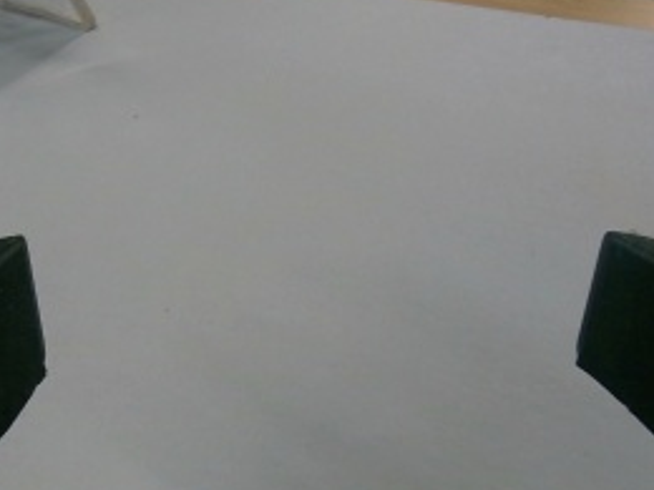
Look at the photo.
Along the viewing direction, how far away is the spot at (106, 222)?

24.8 cm, roughly.

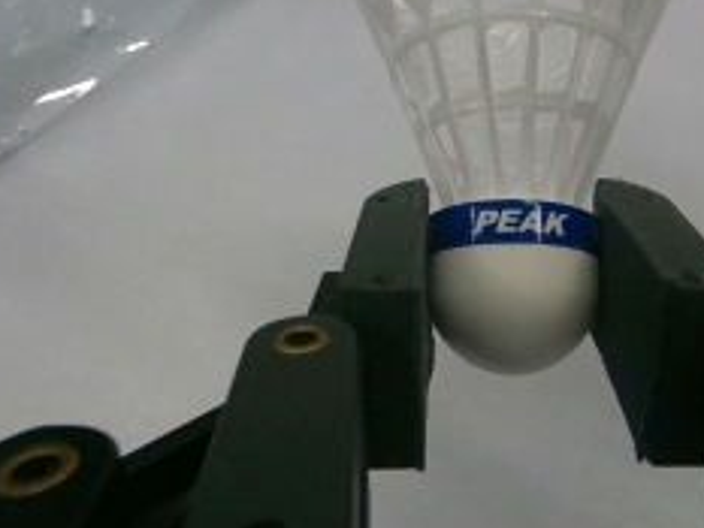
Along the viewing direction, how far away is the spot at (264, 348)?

7.4 cm, roughly.

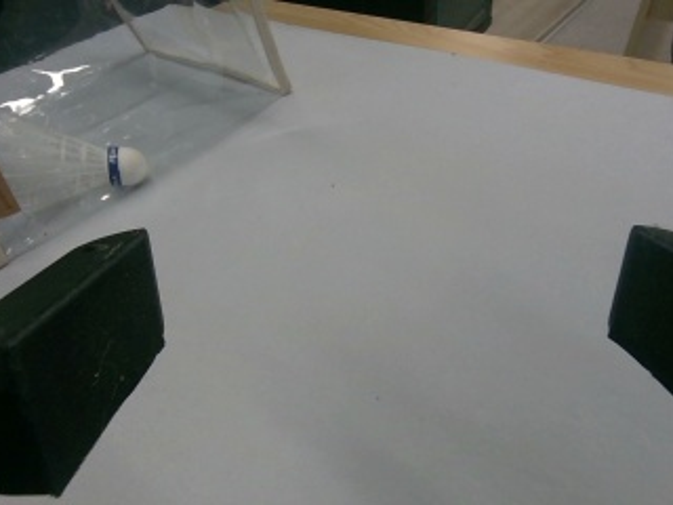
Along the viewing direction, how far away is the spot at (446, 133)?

31.8 cm, roughly.

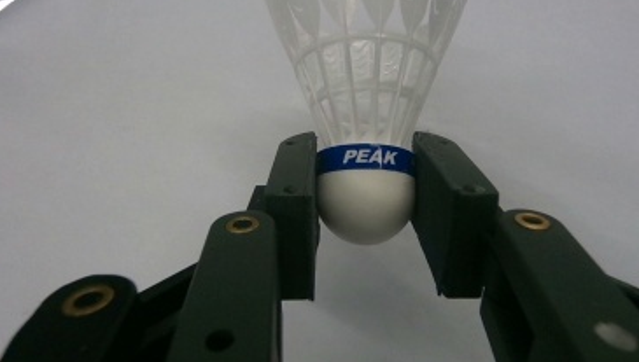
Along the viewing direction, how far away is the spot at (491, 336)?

7.5 cm, roughly.

